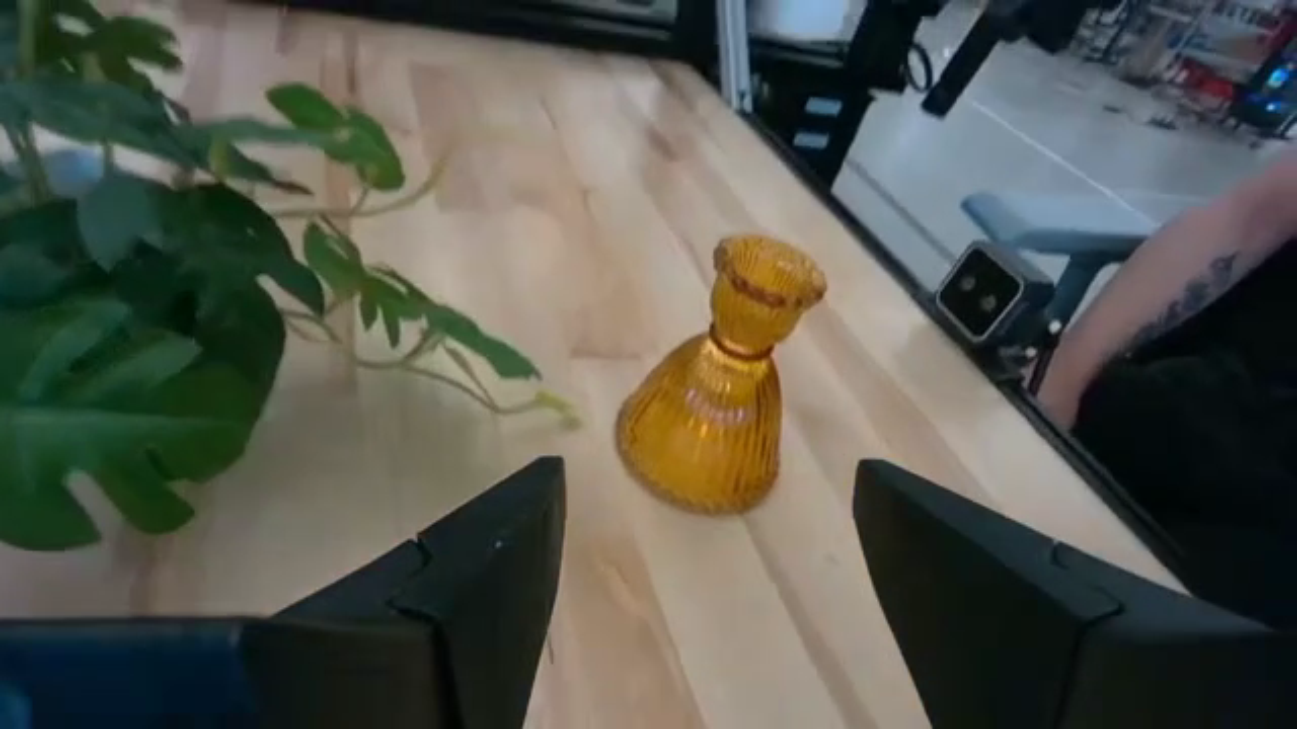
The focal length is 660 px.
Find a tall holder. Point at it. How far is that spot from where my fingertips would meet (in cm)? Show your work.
Where the fingertips would meet: at (715, 486), depth ≈ 11.0 cm
Tall holder: at (700, 416), depth ≈ 24.1 cm
Forward = object depth - fingertip depth = 24.1 - 11.0 = 13.1 cm
Right of the fingertips ≈ 0.7 cm
Down from the fingertips ≈ -0.3 cm
Total distance = sqrt(forward^2 + right^2 + down^2) = sqrt(13.1^2 + 0.7^2 + (-0.3)^2) = 13.1 cm
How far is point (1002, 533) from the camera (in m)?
0.076
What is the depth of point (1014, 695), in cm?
6.8
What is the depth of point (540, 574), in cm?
8.9
